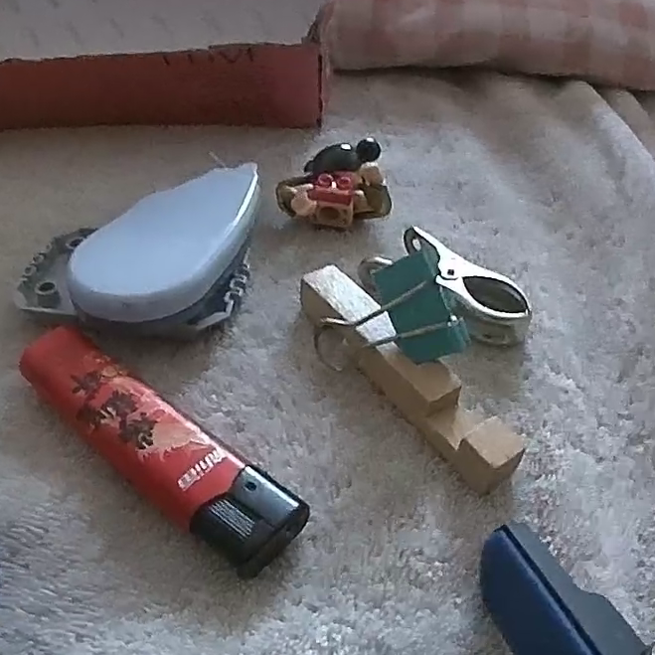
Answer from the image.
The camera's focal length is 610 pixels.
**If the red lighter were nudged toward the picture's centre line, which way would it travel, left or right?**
Right.

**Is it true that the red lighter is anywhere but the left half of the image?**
No.

